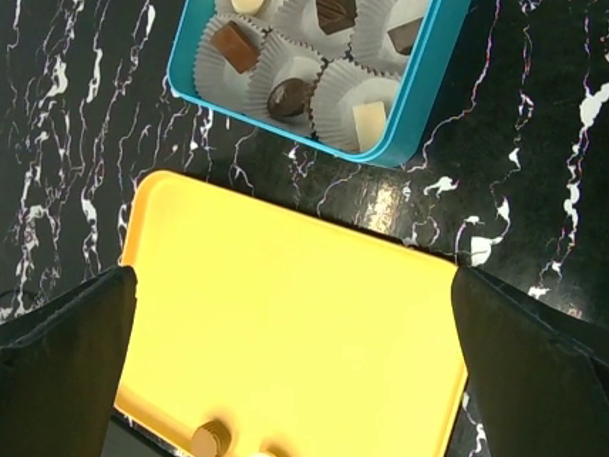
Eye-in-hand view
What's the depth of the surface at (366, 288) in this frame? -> 15.5 inches
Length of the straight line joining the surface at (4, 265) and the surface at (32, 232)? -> 2.3 inches
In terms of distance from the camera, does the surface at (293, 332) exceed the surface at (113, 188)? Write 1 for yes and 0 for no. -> 0
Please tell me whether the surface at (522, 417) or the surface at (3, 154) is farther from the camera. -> the surface at (3, 154)
